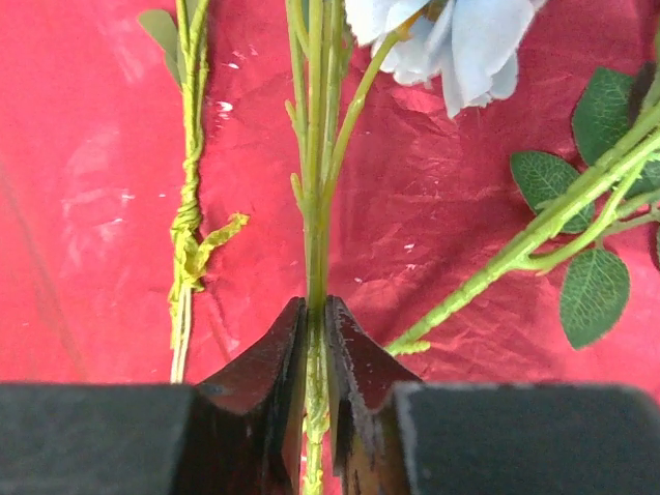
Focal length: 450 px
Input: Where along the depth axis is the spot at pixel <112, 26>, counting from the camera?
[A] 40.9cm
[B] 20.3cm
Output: B
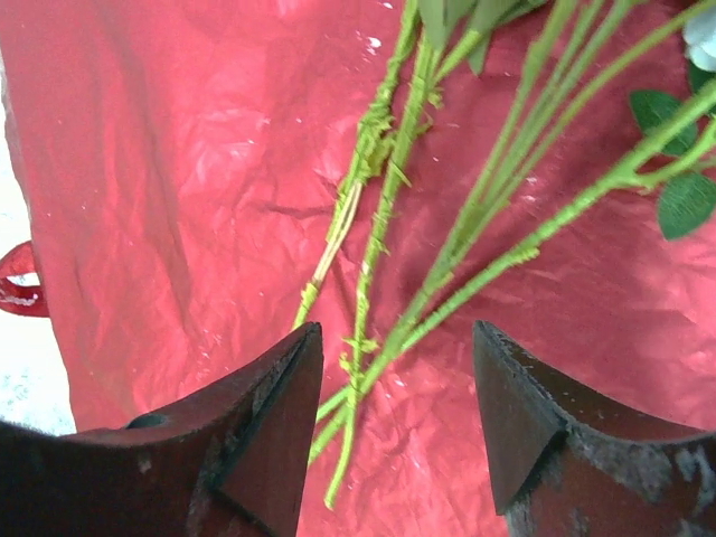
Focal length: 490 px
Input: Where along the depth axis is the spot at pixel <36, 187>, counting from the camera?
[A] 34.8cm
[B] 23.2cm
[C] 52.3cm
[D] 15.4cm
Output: A
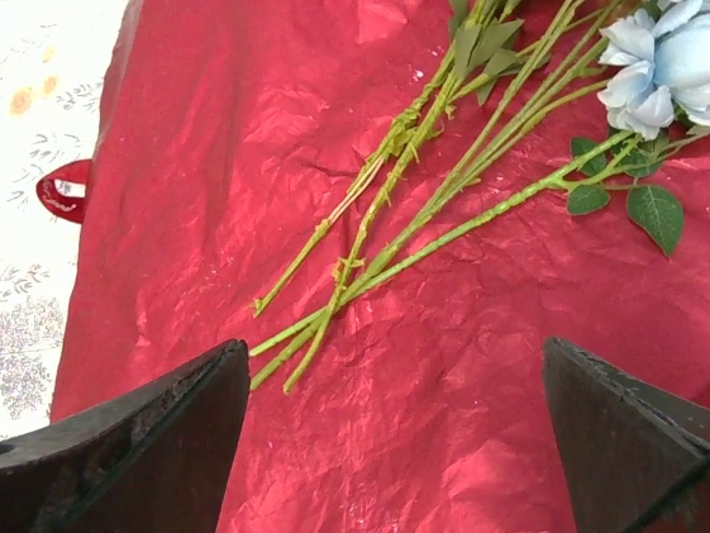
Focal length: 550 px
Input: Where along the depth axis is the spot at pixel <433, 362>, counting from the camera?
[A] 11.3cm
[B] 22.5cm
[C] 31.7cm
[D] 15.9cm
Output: C
